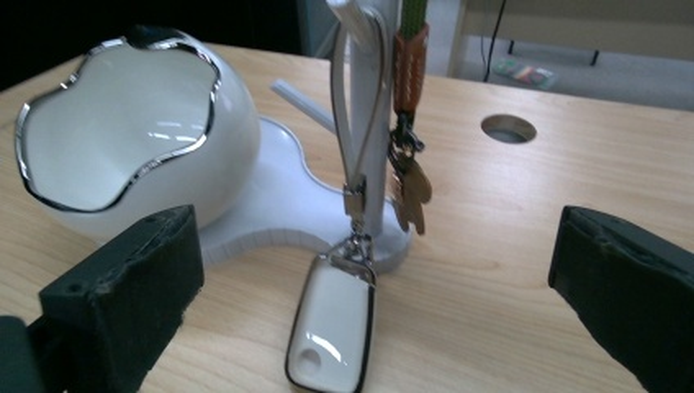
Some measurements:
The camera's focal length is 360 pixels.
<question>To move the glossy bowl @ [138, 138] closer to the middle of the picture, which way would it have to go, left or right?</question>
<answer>right</answer>
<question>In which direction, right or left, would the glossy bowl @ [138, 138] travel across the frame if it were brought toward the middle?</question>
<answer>right</answer>
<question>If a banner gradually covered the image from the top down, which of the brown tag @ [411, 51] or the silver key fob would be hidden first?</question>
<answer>the brown tag</answer>
